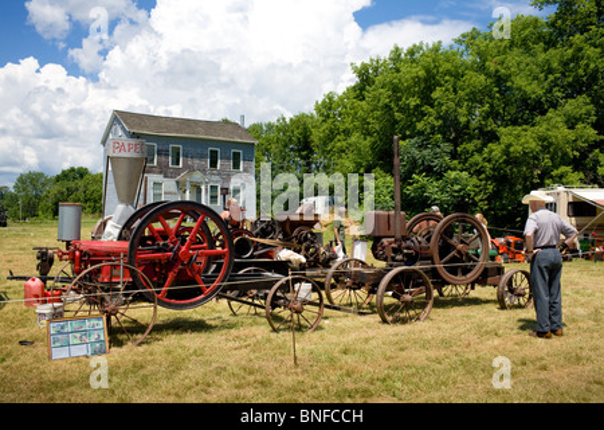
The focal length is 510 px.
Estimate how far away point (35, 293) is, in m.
6.518
